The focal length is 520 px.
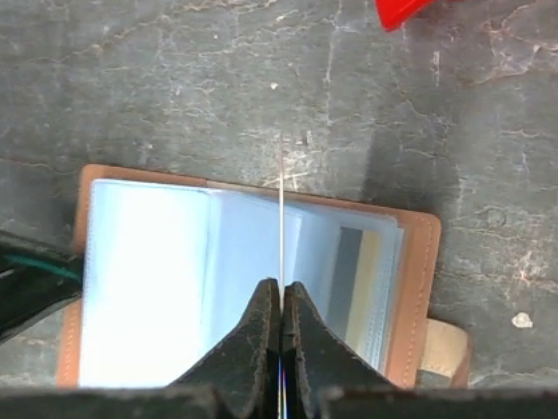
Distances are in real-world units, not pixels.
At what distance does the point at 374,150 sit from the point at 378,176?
1.1 centimetres

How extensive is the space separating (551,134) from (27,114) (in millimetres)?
235

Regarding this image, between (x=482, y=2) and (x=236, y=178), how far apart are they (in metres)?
0.118

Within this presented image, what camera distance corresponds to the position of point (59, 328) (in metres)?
0.263

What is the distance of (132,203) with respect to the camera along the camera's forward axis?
224mm

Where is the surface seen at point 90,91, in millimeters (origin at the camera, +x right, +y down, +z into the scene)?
(-88, -55, 248)

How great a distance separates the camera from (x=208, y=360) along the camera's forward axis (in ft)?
0.297

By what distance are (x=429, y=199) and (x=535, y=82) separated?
2.25 inches

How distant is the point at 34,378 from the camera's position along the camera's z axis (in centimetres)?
27.2

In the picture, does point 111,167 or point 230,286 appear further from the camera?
point 111,167

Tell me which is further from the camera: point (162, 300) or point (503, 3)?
point (162, 300)

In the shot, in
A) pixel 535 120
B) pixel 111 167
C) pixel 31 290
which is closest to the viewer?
pixel 535 120

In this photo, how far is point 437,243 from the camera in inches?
7.96

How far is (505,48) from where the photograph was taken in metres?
0.193

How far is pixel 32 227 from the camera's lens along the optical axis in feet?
0.867

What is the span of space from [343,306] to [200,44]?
0.127m

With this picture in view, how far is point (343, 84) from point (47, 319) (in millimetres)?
187

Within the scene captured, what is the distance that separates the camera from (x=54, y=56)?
0.830 feet

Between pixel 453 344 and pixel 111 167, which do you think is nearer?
pixel 453 344

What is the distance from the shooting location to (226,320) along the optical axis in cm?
22.0

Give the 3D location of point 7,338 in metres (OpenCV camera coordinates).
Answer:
(-0.109, 0.052, 0.208)

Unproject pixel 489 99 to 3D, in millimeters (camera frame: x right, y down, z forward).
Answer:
(79, -41, 196)

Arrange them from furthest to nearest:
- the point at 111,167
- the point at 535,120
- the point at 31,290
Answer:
the point at 111,167 → the point at 31,290 → the point at 535,120
